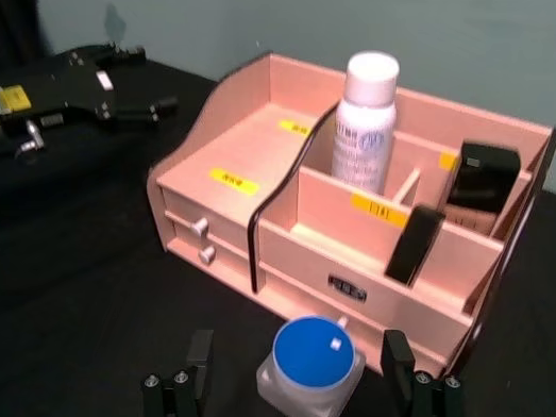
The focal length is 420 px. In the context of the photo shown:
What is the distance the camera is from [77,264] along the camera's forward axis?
401 millimetres

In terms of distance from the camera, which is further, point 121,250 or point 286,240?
point 121,250

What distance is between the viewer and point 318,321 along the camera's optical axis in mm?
287

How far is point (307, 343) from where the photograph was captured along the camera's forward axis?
27.6 cm

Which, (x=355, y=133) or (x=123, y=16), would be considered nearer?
(x=355, y=133)

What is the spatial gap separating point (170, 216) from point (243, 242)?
85mm

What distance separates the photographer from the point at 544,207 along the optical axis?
17.74 inches

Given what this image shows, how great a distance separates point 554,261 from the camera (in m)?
0.394

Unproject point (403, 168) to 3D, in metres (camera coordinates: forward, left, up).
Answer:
(0.349, -0.105, 0.033)

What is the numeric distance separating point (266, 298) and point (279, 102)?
215 mm

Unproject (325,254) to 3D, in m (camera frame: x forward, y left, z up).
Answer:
(0.288, -0.033, -0.032)

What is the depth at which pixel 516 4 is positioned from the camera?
411 millimetres

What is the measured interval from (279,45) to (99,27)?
42.6 centimetres

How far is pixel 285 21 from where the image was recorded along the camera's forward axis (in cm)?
57.1

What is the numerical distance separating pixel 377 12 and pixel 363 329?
1.219ft

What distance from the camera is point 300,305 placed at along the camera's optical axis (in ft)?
1.158

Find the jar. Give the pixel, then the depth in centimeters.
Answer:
[309,366], 26.3 centimeters

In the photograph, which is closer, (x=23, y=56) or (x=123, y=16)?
(x=123, y=16)
